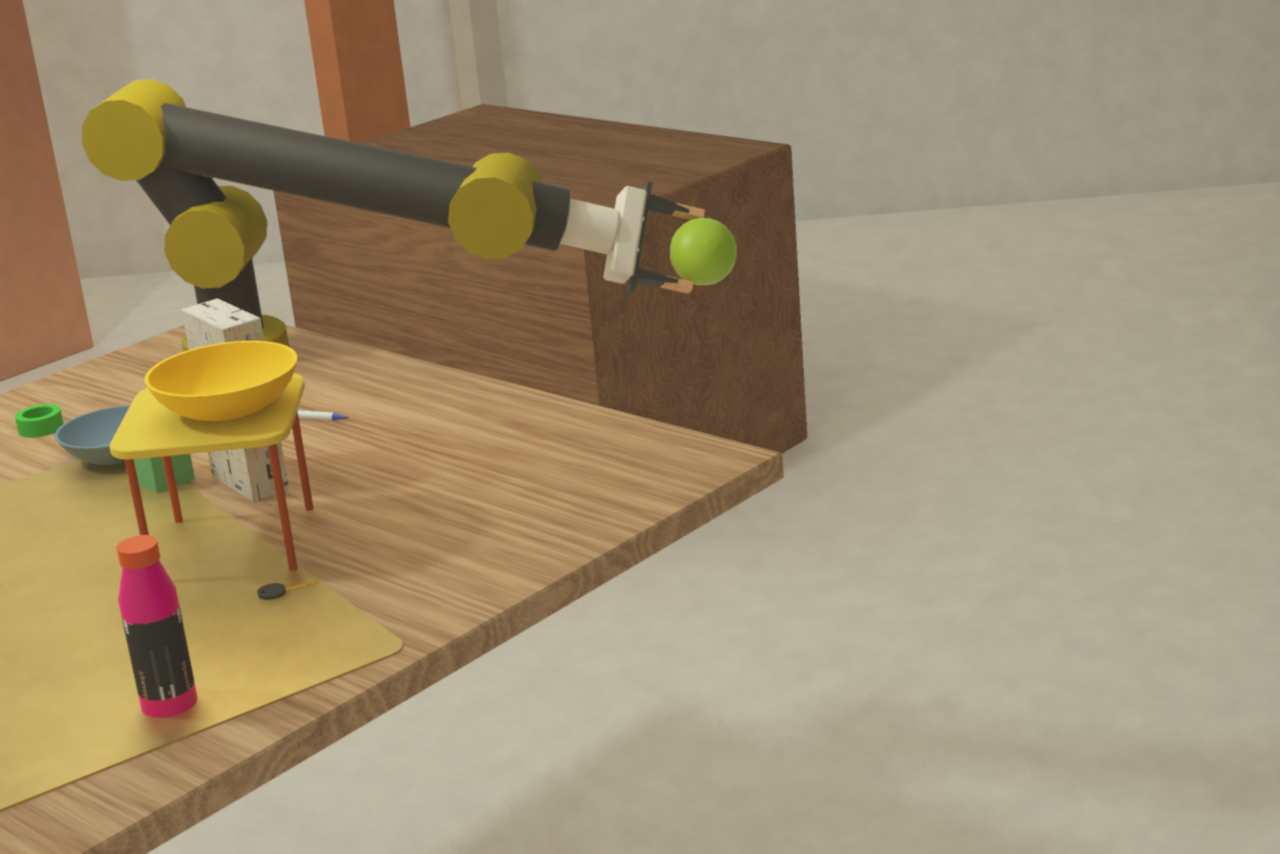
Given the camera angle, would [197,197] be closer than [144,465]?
No

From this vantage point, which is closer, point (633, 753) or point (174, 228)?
point (174, 228)

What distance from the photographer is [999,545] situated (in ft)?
10.746

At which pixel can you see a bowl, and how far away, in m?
[222, 376], 1.726 m

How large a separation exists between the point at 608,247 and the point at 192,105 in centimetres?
317.2

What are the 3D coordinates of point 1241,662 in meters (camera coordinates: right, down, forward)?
(0.887, 0.347, 2.863)

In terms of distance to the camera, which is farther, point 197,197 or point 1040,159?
point 1040,159

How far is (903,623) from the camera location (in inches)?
120.32

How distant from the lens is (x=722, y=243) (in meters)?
2.069

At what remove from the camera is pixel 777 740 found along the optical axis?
9.099 ft

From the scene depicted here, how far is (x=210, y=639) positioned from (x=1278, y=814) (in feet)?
5.039

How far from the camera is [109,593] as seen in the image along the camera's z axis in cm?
166.8

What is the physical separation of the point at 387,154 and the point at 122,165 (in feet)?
0.938

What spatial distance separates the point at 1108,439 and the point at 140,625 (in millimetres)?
2534

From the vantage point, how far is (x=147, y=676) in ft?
4.764

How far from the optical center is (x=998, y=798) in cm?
259.5

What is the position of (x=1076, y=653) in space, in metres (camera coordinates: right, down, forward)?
(0.658, 0.341, 2.927)

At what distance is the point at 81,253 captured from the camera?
5119 millimetres
